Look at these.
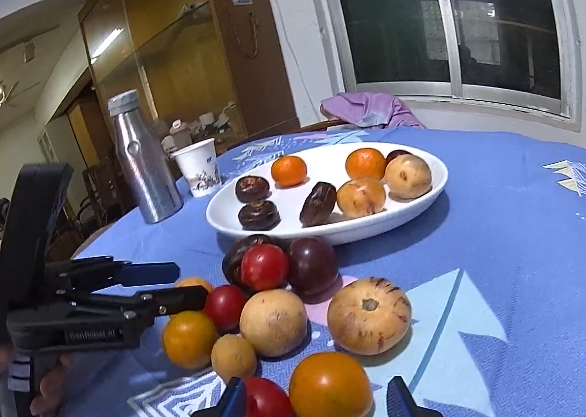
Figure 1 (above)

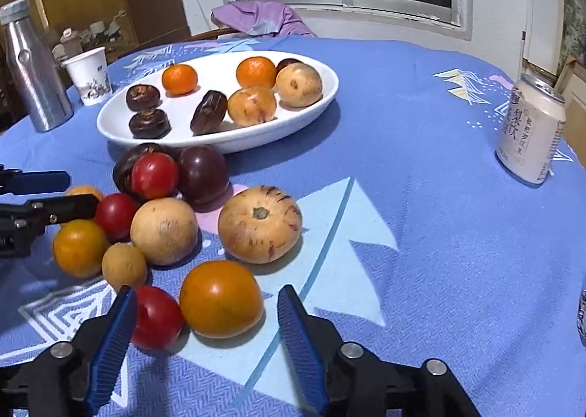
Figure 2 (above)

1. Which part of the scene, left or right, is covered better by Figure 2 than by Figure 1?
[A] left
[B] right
B
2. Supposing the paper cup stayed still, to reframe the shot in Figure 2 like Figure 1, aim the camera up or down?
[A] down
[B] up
B
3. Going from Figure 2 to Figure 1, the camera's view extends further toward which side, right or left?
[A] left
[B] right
A
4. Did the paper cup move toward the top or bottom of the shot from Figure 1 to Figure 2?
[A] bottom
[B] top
B
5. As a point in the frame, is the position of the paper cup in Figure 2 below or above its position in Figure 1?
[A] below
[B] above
B
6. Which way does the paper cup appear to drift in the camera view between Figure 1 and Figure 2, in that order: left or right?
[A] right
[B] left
B
